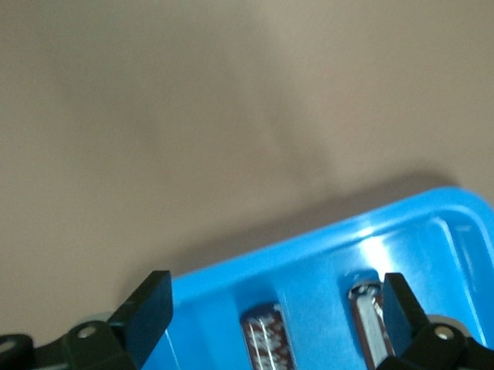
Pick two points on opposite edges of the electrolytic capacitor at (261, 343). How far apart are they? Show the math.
Real size ≈ 2.7 cm
Edge pixels: (247, 347), (287, 337)
Size in the image = sqrt((287 - 247)^2 + (347 - 337)^2) = 41 px
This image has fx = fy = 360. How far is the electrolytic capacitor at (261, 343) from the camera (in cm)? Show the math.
Depth = focal length * real size / size in the image = 360 * 2.7 / 41 = 23.7 cm
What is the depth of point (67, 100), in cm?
25.3
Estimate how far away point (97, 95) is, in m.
0.25
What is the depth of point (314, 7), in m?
0.26
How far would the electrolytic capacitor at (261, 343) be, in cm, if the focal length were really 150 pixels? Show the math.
Depth = focal length * real size / size in the image = 150 * 2.7 / 41 = 9.9 cm
